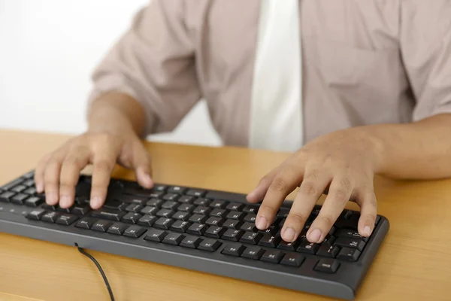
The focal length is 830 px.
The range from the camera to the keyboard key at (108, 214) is 803 mm.
